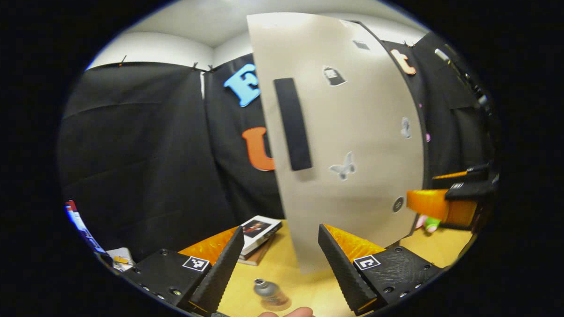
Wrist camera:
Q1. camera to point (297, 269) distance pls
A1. It's about 39.3 centimeters away.

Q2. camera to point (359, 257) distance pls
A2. It's about 7.5 centimeters away.

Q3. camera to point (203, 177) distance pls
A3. It's about 80.7 centimeters away.

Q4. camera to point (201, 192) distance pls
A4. It's about 78.2 centimeters away.

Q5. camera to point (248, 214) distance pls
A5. It's about 91.1 centimeters away.

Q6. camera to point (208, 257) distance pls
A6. It's about 7.8 centimeters away.

